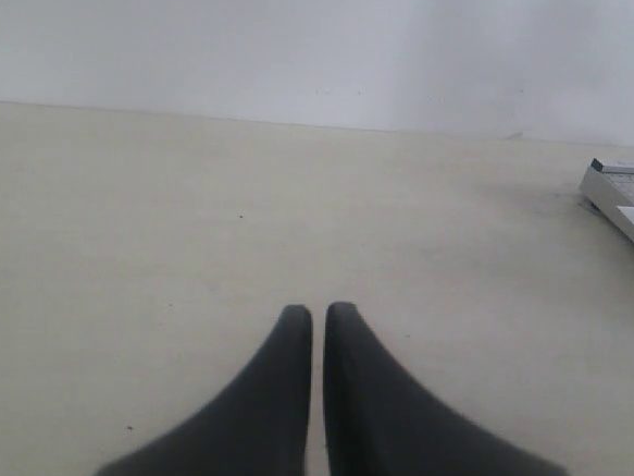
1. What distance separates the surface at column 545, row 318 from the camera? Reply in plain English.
About 0.415 m from the camera.
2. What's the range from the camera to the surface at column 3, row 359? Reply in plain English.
The surface at column 3, row 359 sits about 0.329 m away.
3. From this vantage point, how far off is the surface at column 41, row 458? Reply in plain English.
0.282 m or so.
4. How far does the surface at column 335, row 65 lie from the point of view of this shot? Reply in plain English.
0.630 m from the camera.
